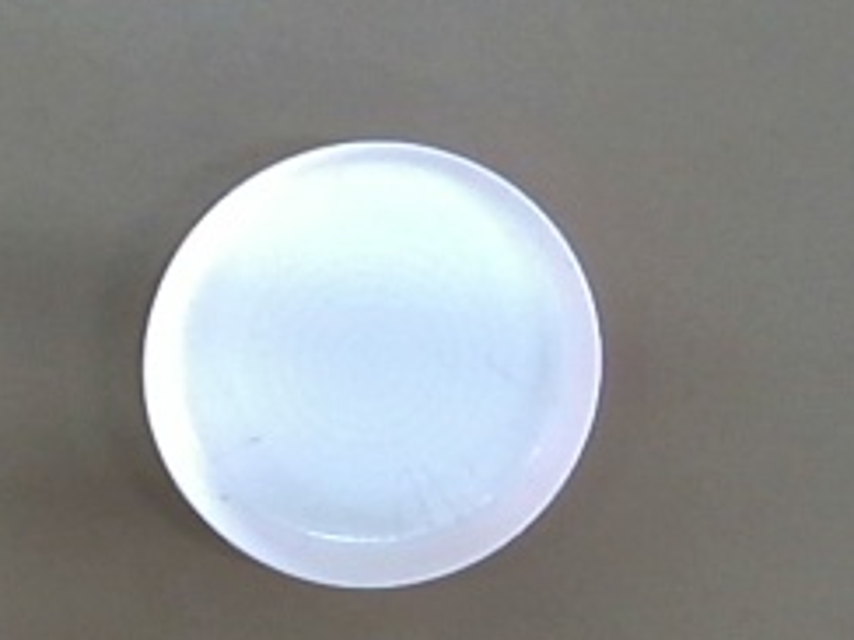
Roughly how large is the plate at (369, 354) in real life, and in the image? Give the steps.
True size ≈ 18.7 cm
Edge pixels: (145, 365), (600, 365)
Apparent size = 600 - 145 = 455 px
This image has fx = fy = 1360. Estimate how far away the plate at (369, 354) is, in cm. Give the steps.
Depth = focal length * true size / apparent size = 1360 * 18.7 / 455 = 55.9 cm
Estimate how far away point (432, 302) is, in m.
0.56
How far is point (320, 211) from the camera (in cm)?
55.2
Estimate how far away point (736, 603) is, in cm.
59.4
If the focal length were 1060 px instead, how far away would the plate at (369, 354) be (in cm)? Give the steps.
Depth = focal length * true size / apparent size = 1060 * 18.7 / 455 = 43.6 cm
